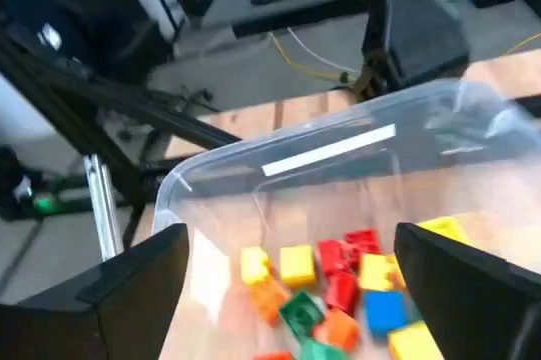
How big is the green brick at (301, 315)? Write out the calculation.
Actual size ≈ 2.9 cm
Edge pixels: (290, 301), (312, 329)
Size in pixels = sqrt((312 - 290)^2 + (329 - 301)^2) = 36 px
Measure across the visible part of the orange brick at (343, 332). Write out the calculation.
Actual size ≈ 3.2 cm
Edge pixels: (324, 323), (358, 340)
Size in pixels = sqrt((358 - 324)^2 + (340 - 323)^2) = 38 px
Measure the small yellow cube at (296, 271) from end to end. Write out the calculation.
Actual size ≈ 3.8 cm
Edge pixels: (295, 246), (298, 286)
Size in pixels = sqrt((298 - 295)^2 + (286 - 246)^2) = 40 px
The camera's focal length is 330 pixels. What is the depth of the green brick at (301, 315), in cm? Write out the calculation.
Depth = focal length * actual size / size in pixels = 330 * 2.9 / 36 = 26.6 cm
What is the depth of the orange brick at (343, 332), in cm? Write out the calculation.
Depth = focal length * actual size / size in pixels = 330 * 3.2 / 38 = 27.8 cm
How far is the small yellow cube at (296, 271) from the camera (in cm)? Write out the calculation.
Depth = focal length * actual size / size in pixels = 330 * 3.8 / 40 = 31.4 cm
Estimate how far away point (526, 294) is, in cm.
6.0
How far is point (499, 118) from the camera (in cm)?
21.5
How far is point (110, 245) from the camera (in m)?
0.410
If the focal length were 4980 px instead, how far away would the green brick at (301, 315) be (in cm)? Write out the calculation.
Depth = focal length * actual size / size in pixels = 4980 * 2.9 / 36 = 401.2 cm
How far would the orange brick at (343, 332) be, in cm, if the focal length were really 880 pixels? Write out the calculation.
Depth = focal length * actual size / size in pixels = 880 * 3.2 / 38 = 74.1 cm
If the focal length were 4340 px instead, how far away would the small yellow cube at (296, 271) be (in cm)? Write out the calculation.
Depth = focal length * actual size / size in pixels = 4340 * 3.8 / 40 = 412.3 cm
